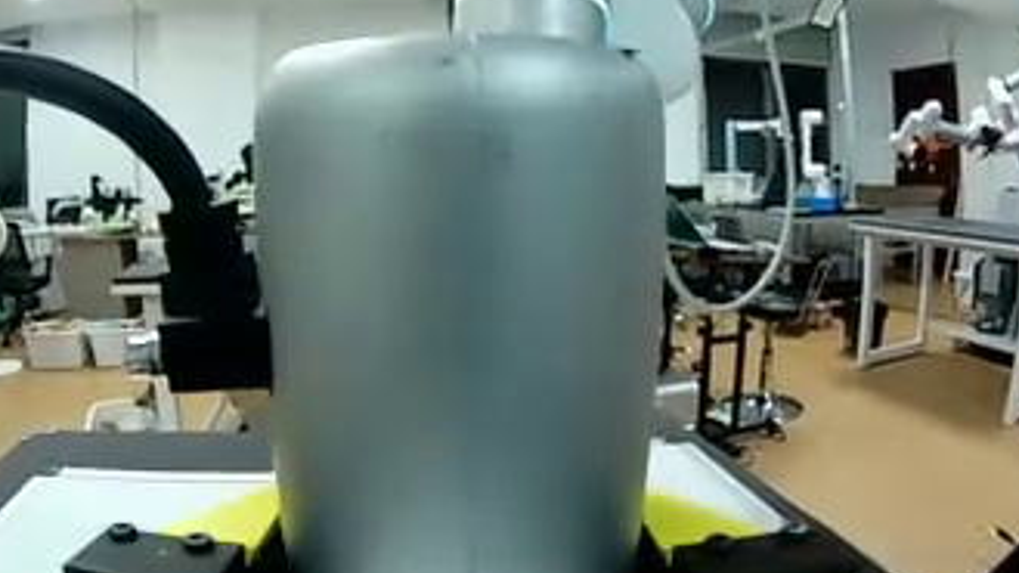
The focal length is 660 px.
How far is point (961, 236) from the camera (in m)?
2.317
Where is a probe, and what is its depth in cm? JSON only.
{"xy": [459, 456], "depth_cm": 7.4}
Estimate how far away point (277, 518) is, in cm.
9.6
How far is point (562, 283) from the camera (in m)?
0.074
